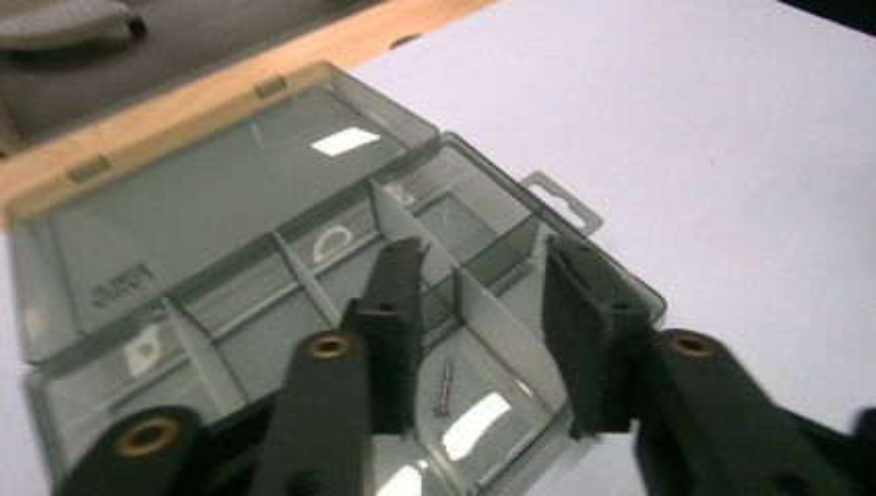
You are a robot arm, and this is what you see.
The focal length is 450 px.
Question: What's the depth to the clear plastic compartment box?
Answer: around 6.9 in

